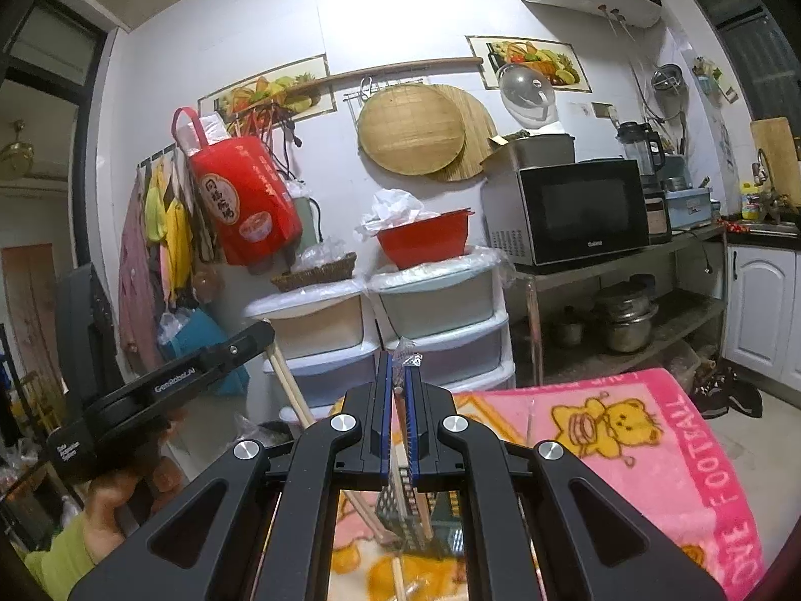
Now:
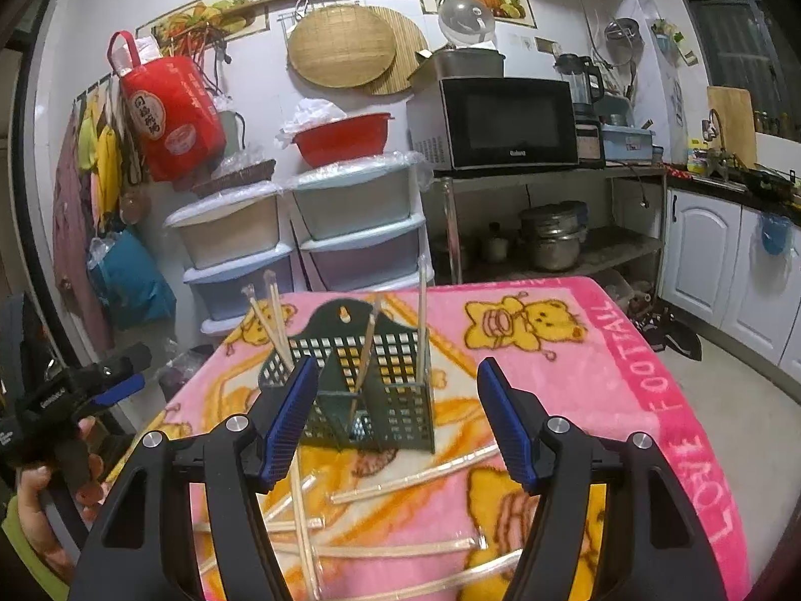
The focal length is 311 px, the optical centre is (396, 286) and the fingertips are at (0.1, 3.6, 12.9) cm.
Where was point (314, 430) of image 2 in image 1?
[417, 544]
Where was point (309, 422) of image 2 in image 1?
[416, 540]
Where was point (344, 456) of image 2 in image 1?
[444, 565]
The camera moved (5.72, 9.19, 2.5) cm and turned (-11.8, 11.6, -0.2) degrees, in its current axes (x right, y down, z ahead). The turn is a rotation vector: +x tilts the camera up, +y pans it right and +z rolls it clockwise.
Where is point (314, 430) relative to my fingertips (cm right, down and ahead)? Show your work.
Match in image 1: (417, 544)
Lens distortion: too large to triangulate
Estimated depth: about 31.5 cm
Right of the camera: about -9.3 cm
Down from the camera: about 16.3 cm
Offset = (right, down, depth) - fingertips = (-9.3, 16.3, 31.5) - (0.1, 3.6, 12.9) = (-9.4, 12.7, 18.6) cm
Would the fingertips close on that exact spot? no
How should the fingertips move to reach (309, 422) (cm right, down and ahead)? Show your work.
Match in image 1: (416, 540)
Lens distortion: too large to triangulate
Estimated depth: about 31.0 cm
Right of the camera: about -9.6 cm
Down from the camera: about 15.1 cm
Offset = (right, down, depth) - fingertips = (-9.6, 15.1, 31.0) - (0.1, 3.6, 12.9) = (-9.7, 11.5, 18.1) cm
Would the fingertips close on that exact spot? no
